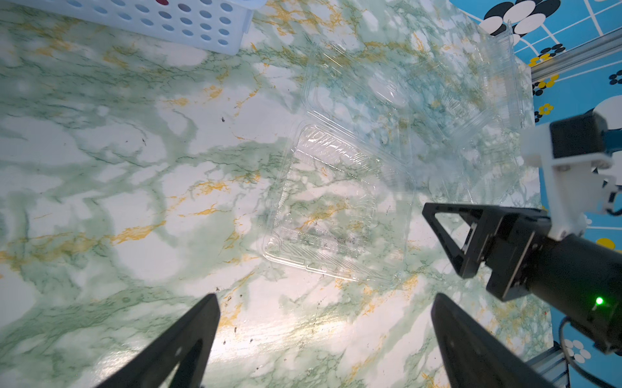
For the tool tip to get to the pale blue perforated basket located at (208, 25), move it 3.9 in left, 4.6 in up and 6.5 in forward.
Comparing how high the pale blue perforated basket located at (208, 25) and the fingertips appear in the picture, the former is higher.
